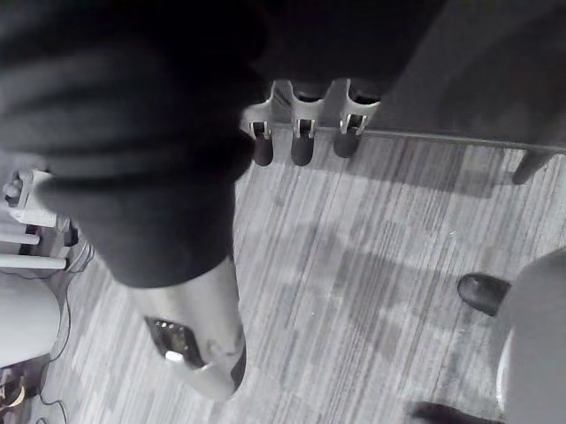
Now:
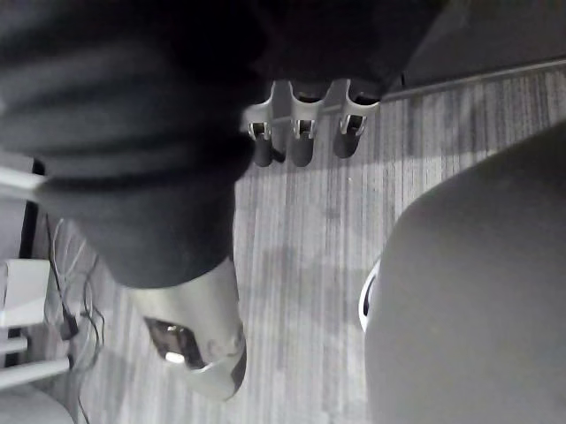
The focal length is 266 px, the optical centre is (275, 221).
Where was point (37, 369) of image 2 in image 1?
[40, 262]
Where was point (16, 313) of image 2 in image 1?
[34, 214]
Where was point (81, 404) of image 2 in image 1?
[67, 297]
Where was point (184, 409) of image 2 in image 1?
[136, 318]
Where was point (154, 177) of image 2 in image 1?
on the gripper
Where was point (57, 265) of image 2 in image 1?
hidden
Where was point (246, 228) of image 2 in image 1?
hidden
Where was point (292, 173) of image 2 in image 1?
hidden
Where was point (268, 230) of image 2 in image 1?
hidden
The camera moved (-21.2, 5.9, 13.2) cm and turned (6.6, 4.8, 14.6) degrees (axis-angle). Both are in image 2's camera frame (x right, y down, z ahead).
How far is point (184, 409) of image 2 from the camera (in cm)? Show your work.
In image 1: (136, 318)
Lens distortion: small
Without the rotation = (136, 318) rotated by (-6.6, -4.8, -14.6) degrees = (134, 399)
Parallax in x = 134 - 184 = -50 px
Pixels from centre = 134 - 275 = -141 px
Depth = (focal length * move right - pixels from centre * move ahead) / parallax = (266 * (-21.2) - (-141) * 13.2) / (-50) = (-5639.2 - (-1861.2)) / (-50) = -3778 / (-50) = 75.6 cm
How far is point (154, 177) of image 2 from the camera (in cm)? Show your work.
In image 1: it moves with the camera, so can't triangulate
Depth ≈ 4.3 cm
